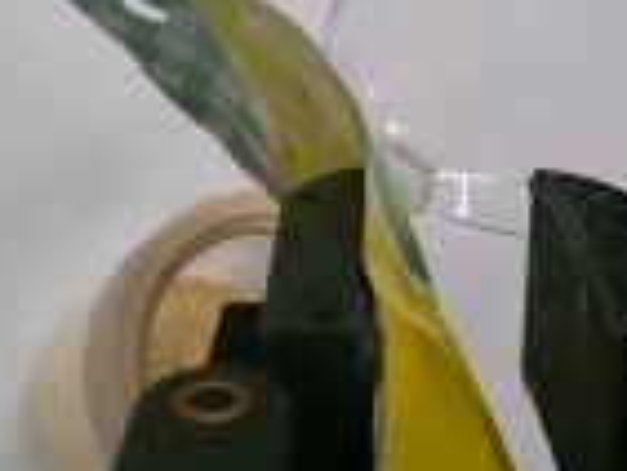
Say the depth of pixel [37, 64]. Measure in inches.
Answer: About 12.0 in from the camera.
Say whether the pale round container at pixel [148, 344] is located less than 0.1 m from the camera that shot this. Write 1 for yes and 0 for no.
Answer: 0
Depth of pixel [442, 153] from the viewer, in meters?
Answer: I'd say 0.216 m.
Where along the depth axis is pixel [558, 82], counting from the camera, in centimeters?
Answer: I'd say 19.5 cm.
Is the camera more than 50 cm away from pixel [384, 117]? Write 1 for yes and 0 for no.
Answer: 0
